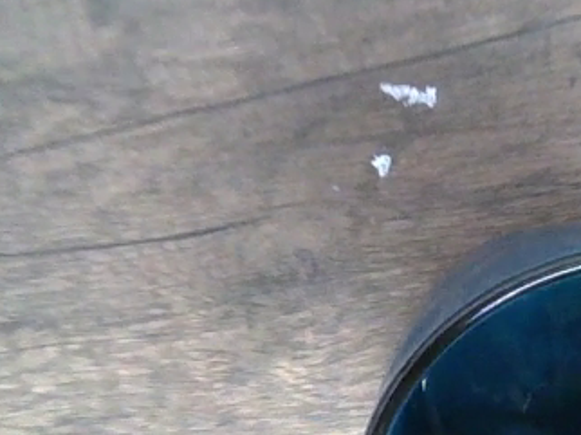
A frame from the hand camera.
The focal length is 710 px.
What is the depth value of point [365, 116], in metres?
0.189 metres
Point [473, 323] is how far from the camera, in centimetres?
10.3 centimetres
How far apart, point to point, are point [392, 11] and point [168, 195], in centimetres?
7.8 centimetres
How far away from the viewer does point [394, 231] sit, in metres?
0.190 metres
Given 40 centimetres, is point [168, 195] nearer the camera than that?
yes
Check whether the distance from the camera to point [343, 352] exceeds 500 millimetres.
no
